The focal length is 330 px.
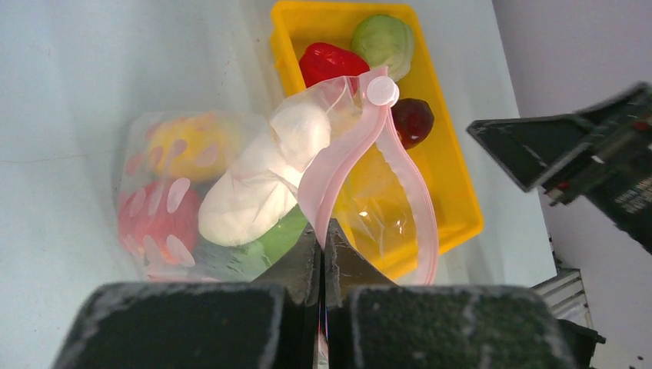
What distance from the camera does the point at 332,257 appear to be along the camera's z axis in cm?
9.9

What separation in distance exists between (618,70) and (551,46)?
139mm

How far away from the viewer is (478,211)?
0.512 metres

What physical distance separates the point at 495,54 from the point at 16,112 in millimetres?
812

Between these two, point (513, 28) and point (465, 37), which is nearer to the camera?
point (465, 37)

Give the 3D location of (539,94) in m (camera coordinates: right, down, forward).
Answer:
(0.481, -0.207, 0.747)

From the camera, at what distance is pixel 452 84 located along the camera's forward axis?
0.632m

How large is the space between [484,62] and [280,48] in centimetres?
48.5

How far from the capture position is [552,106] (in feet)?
2.389

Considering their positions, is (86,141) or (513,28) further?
(513,28)

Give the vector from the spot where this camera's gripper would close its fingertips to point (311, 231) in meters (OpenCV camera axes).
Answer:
(-0.005, -0.001, -0.023)

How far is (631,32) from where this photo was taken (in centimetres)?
60.3

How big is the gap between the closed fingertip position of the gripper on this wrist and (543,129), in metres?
0.210

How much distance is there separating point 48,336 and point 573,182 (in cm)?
47.1

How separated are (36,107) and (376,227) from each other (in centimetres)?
41.7

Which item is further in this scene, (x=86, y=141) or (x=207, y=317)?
(x=86, y=141)

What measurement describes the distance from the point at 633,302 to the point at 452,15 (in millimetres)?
677

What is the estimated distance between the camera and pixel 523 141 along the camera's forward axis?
266 millimetres

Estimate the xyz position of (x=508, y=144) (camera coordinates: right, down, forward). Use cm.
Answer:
(15.0, -3.4, 27.3)

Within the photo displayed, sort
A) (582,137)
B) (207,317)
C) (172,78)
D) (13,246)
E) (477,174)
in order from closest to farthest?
(207,317) → (582,137) → (13,246) → (172,78) → (477,174)

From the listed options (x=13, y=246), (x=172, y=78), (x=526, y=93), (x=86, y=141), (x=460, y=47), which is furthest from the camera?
(x=526, y=93)

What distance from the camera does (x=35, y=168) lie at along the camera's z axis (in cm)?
31.1

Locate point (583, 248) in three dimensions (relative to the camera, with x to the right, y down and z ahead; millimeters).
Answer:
(555, 139, 713)

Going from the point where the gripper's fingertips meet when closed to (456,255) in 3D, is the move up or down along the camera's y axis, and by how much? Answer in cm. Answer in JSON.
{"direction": "down", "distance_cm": 10.1}

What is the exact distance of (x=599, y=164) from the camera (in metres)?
0.250

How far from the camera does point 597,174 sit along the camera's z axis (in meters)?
0.251

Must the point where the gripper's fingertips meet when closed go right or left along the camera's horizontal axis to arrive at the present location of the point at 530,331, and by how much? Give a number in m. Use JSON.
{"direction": "right", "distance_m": 0.021}
